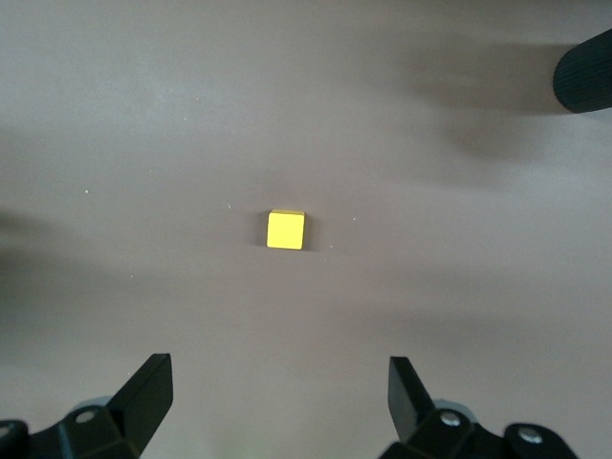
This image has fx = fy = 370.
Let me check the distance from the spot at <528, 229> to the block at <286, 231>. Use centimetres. About 37.4 cm.
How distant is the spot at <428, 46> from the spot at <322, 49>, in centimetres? About 15.2 cm.
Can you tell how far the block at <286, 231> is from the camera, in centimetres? About 52.4 cm.
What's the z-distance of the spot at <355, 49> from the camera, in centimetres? About 52.9 cm.
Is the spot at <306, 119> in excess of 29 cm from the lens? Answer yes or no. Yes.
